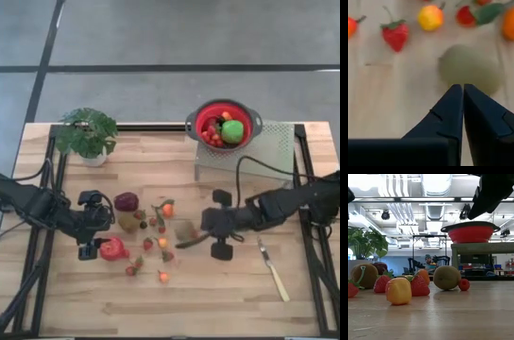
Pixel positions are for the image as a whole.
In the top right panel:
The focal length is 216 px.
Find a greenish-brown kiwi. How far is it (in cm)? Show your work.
Location: (472, 70)
Endpoints: (438, 61), (501, 76)
Span in pixels = sqrt((501 - 438)^2 + (76 - 61)^2) = 65 px
Actual span: about 6.8 cm
Distance from the camera = focal length * actual span / span in pixels = 216 * 6.8 / 65 = 22.6 cm
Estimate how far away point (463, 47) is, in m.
0.229
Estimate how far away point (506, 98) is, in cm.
25.4
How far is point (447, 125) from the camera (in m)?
0.065
